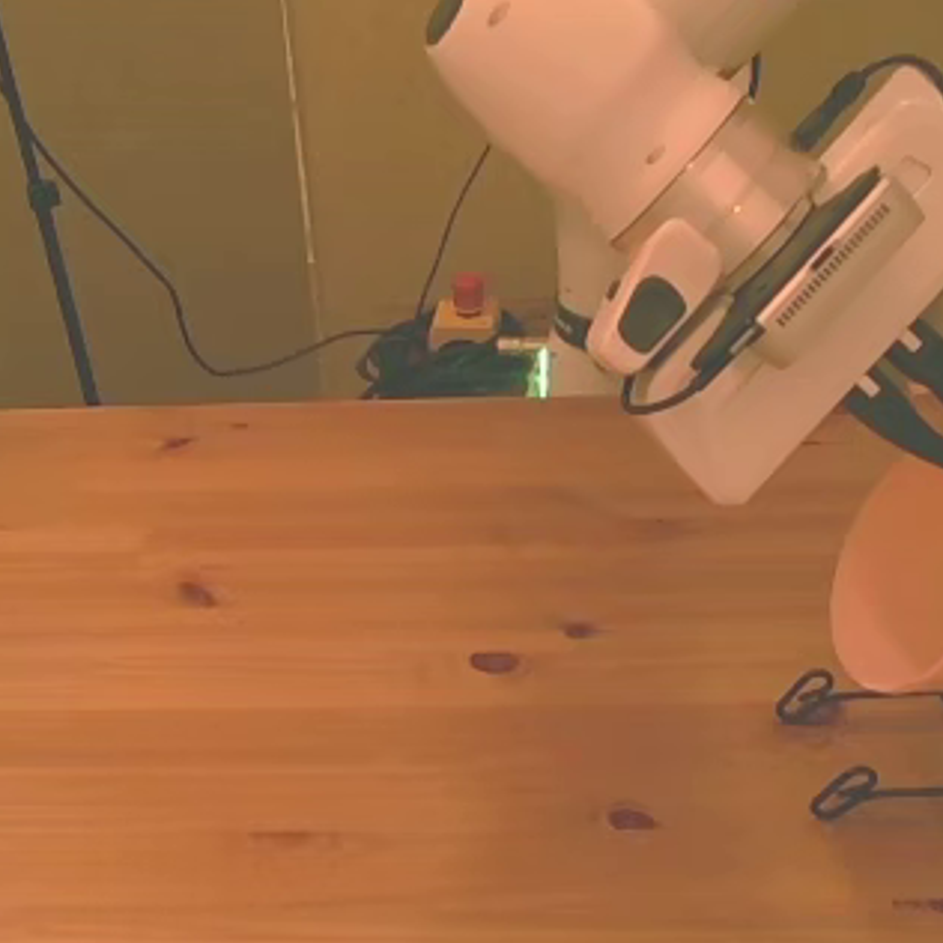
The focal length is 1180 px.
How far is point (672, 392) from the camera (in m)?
0.527
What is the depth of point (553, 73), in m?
0.487
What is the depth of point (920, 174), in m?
0.518
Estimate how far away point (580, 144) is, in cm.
49.8
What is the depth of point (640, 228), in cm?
51.0
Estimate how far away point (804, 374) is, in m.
0.529
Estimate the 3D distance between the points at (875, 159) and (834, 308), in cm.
6.6
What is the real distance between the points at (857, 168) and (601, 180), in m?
0.113
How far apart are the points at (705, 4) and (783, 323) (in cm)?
14.4
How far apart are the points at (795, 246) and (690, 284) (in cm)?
4.8
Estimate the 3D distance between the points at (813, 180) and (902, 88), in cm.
6.9
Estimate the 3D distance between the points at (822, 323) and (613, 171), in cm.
11.7
